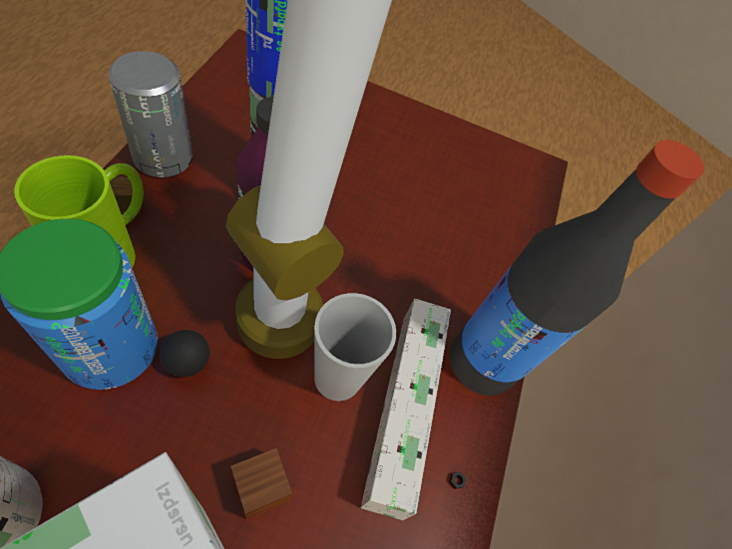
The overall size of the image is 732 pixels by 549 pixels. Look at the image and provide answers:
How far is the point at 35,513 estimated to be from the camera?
0.384 m

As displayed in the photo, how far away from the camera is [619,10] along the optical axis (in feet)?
7.430

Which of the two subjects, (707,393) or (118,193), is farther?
(707,393)

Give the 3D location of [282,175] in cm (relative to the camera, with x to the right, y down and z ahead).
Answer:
(-5.2, -6.1, 32.0)

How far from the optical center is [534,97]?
218.3cm

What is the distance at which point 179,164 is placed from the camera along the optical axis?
584 mm

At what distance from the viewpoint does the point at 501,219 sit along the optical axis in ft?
2.140

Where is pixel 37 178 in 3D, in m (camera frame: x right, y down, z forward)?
(-0.283, -0.082, 0.444)

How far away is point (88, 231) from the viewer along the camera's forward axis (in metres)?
0.370

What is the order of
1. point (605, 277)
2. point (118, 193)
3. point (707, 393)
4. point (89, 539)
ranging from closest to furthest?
point (89, 539), point (605, 277), point (118, 193), point (707, 393)

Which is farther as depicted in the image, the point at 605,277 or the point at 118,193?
the point at 118,193

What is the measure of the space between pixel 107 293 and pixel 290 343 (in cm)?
17.0

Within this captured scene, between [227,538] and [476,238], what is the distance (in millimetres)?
418

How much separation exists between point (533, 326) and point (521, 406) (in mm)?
808

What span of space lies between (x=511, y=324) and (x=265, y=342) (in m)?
0.220

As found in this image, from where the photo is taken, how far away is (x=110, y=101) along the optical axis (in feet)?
5.711

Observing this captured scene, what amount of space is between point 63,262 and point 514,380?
390 millimetres

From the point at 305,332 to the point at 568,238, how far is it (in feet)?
0.819

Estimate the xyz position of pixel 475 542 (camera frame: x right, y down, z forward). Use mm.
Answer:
(96, 236, 444)

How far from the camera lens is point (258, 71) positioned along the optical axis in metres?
0.437

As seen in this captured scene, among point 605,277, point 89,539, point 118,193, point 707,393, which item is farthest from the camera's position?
point 707,393

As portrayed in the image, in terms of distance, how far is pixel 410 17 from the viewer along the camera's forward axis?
91.80 inches
